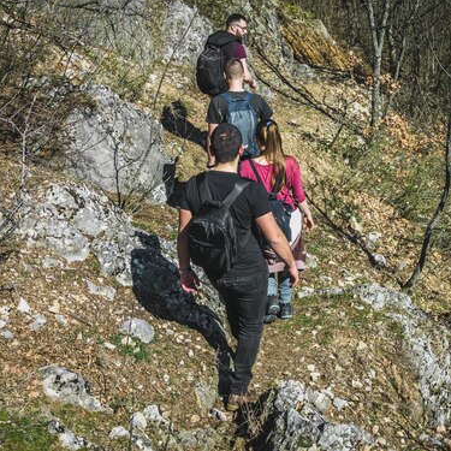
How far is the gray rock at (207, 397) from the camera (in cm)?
408.2
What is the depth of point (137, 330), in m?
4.25
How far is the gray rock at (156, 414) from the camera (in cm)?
371.1
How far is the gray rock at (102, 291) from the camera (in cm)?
441.4
